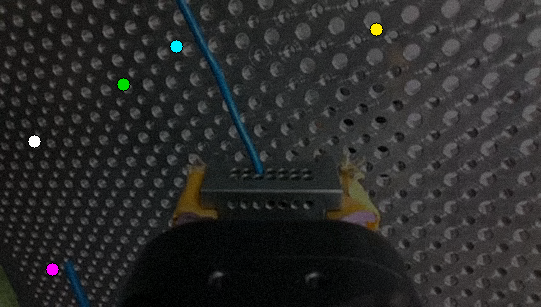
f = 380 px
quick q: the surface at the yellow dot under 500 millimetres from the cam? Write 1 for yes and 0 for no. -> 1
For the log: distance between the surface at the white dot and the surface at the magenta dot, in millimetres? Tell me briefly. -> That's roughly 161 millimetres.
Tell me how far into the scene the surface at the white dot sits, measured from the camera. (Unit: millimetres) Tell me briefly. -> About 348 millimetres from the camera.
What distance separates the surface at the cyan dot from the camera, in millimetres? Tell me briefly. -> About 260 millimetres from the camera.
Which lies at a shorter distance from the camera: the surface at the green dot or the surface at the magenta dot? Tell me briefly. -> The surface at the green dot is closest.
